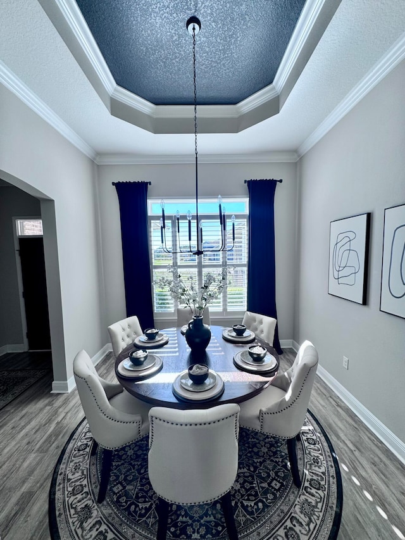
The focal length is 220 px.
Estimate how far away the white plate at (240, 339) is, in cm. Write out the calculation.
Endpoints: (222, 335), (254, 337)
True span ~ 34.2 cm
Span in the image = sqrt((254 - 222)**2 + (337 - 335)**2) = 32 px
Distance = focal length * true span / span in the image = 220 * 34.2 / 32 = 235.1 cm
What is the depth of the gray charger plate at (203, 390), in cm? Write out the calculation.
Endpoints: (172, 386), (224, 385)
True span ~ 33.5 cm
Span in the image = sqrt((224 - 172)**2 + (386 - 385)**2) = 52 px
Distance = focal length * true span / span in the image = 220 * 33.5 / 52 = 141.7 cm
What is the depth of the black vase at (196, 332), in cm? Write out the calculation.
Endpoints: (197, 316), (198, 353)
True span ~ 33.2 cm
Span in the image = sqrt((198 - 197)**2 + (353 - 316)**2) = 37 px
Distance = focal length * true span / span in the image = 220 * 33.2 / 37 = 197.4 cm
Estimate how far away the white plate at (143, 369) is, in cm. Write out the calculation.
Endpoints: (117, 370), (162, 363)
True span ~ 35.7 cm
Span in the image = sqrt((162 - 117)**2 + (370 - 363)**2) = 46 px
Distance = focal length * true span / span in the image = 220 * 35.7 / 46 = 170.7 cm
